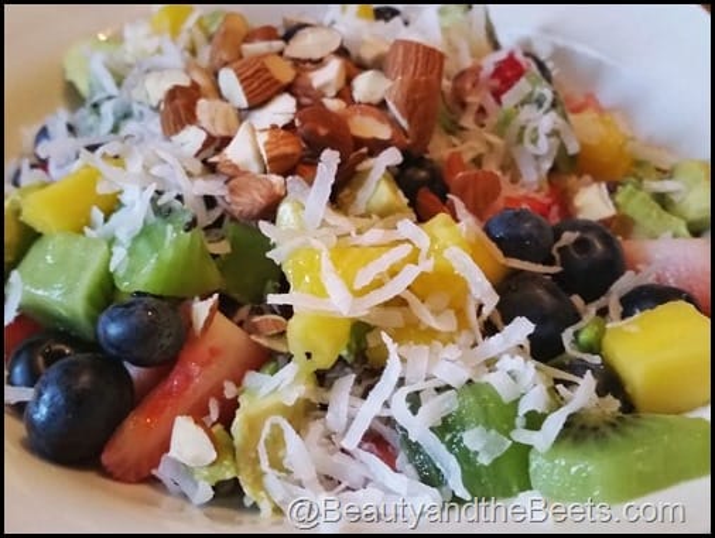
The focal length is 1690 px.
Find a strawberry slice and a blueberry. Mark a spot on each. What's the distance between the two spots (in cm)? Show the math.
Strawberry slice: pixel (182, 397), depth: about 23.6 cm
Blueberry: pixel (78, 407), depth: about 23.2 cm
Offset across the image: about 1.4 cm
Depth offset = 23.6 - 23.2 = 0.4 cm
Total distance = sqrt(offset across the image^2 + depth offset^2) = sqrt(1.4^2 + 0.4^2) = 1.5 cm
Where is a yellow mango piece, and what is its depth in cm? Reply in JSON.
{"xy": [663, 357], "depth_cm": 23.2}
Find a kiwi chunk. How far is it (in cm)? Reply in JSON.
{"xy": [621, 456], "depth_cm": 21.8}
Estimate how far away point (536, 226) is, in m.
0.252
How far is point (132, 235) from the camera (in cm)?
25.2
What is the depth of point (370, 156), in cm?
26.3
